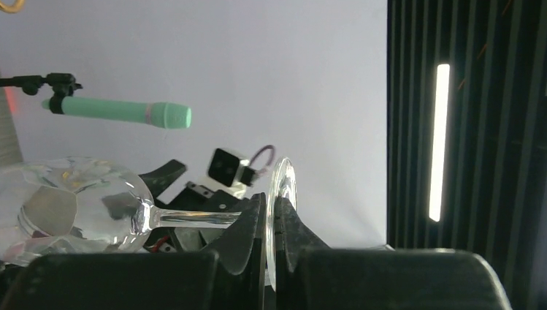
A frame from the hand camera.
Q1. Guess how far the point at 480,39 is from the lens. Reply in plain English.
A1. The point at 480,39 appears at a camera distance of 1.91 m.

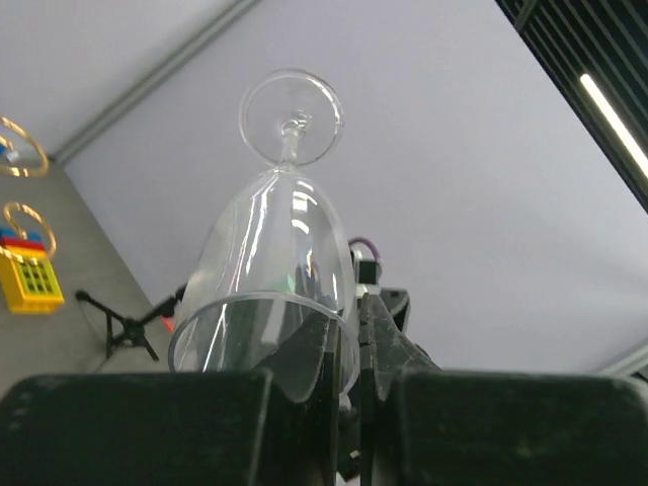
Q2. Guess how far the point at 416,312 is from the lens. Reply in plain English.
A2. The point at 416,312 appears at a camera distance of 0.88 m.

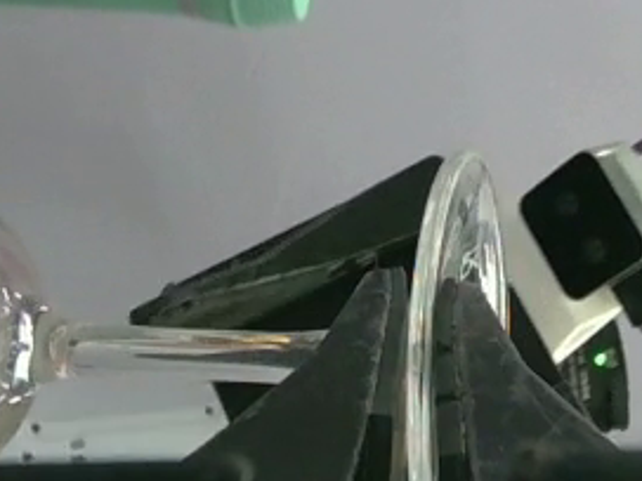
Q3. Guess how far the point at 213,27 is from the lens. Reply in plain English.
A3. The point at 213,27 appears at a camera distance of 0.86 m.

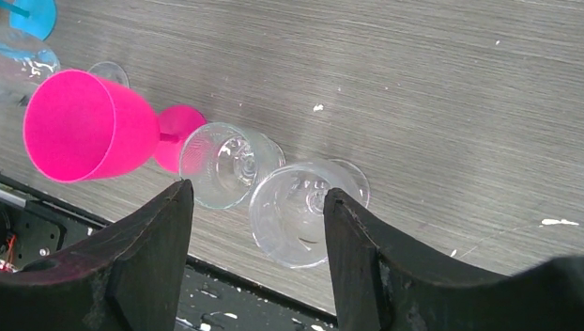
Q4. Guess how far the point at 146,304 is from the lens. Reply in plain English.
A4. The point at 146,304 appears at a camera distance of 0.09 m.

